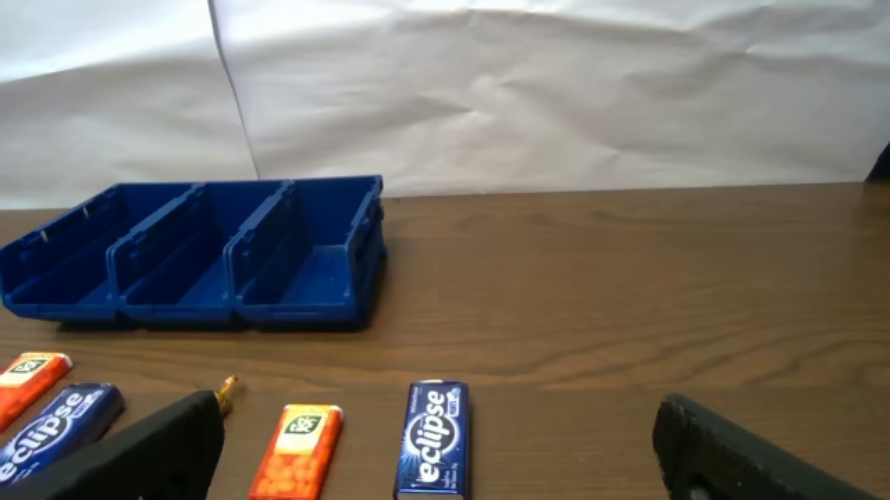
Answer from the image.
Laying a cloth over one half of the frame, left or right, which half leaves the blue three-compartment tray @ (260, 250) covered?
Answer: Left
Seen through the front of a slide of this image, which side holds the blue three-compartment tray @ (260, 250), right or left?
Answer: Left
